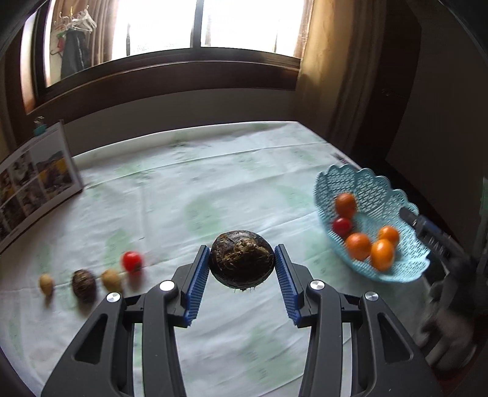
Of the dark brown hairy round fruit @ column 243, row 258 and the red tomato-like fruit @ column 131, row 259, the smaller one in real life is the red tomato-like fruit.
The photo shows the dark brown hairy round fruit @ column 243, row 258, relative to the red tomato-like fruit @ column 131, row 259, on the right.
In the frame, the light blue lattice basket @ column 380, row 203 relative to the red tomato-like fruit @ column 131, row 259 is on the right.
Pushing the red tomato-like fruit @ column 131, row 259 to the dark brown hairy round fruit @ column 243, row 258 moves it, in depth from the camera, closer
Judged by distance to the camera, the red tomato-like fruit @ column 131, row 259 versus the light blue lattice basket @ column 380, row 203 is closer.
